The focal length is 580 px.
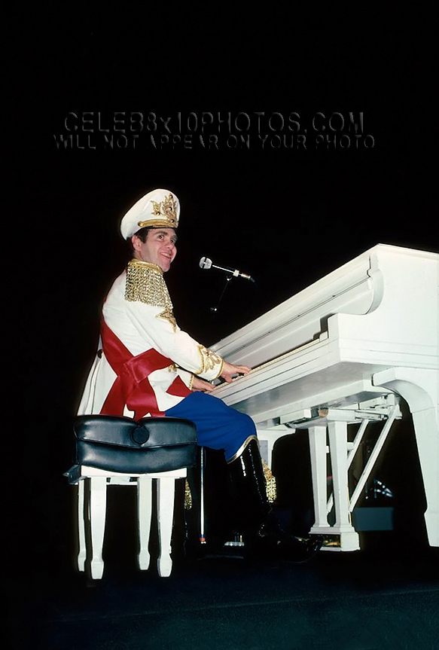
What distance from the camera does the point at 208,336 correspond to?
12.5 ft

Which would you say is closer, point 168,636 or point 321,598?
point 168,636

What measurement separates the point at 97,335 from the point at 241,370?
4.12 feet

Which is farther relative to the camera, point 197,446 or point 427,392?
point 197,446

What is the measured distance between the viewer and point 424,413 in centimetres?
173

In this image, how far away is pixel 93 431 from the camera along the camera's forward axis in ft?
6.10

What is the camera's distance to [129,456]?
188cm

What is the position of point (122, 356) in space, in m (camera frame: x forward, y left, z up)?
(2.09, 0.35, -0.11)

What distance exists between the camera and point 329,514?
2.77 meters

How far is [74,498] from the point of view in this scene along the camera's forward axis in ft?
9.78

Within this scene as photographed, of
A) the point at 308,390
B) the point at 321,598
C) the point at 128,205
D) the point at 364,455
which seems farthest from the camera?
the point at 128,205

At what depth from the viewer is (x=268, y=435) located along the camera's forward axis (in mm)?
2965

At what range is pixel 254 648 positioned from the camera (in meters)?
1.06

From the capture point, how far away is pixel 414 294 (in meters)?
1.83

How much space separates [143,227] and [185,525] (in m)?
1.30

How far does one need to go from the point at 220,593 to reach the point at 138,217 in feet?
4.60

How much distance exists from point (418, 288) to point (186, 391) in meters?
0.91

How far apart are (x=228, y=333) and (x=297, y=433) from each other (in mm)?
938

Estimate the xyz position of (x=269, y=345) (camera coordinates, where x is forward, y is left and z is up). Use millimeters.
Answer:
(2588, -223, -91)

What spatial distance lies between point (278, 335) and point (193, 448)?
760 millimetres

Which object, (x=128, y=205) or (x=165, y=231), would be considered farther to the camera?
(x=128, y=205)

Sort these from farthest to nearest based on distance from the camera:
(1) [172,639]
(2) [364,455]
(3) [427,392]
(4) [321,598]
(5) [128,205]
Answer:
(5) [128,205], (2) [364,455], (3) [427,392], (4) [321,598], (1) [172,639]

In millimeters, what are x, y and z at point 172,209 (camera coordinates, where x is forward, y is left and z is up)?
(2320, 191, 464)
